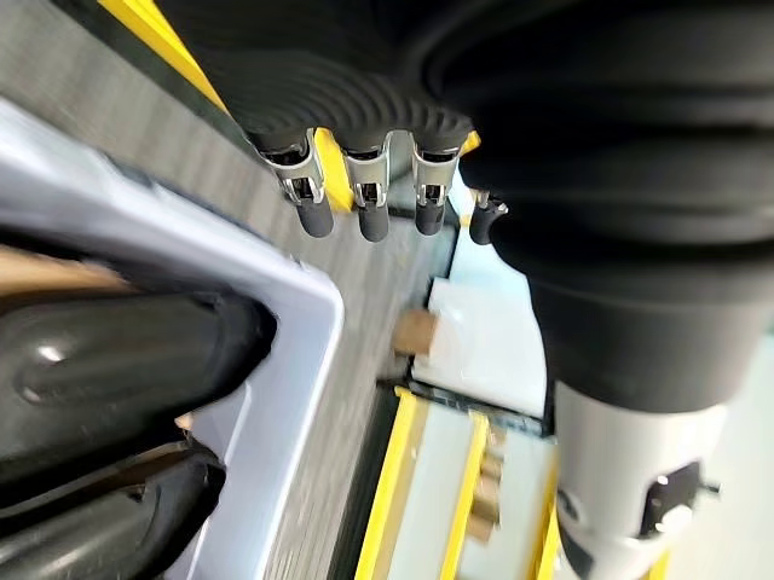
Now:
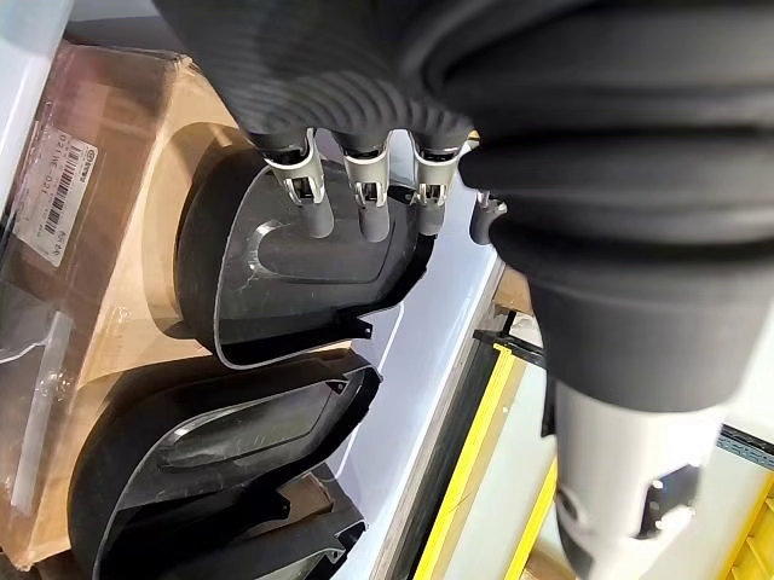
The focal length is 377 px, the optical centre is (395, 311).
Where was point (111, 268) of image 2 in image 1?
out of view
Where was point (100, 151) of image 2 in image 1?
out of view
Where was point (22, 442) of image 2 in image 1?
out of view
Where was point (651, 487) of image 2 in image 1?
on the gripper
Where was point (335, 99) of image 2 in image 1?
on the gripper
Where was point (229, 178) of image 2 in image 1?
out of view
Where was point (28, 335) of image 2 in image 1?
out of view
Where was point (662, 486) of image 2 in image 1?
on the gripper
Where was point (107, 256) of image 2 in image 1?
out of view
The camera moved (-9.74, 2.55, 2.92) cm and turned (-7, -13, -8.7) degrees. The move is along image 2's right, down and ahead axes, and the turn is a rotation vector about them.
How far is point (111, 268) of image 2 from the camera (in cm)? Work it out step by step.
Match in image 1: out of view, so can't triangulate
Depth ~ 24.6 cm
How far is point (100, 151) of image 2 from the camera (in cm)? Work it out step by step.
Match in image 1: out of view, so can't triangulate
Depth ~ 25.1 cm
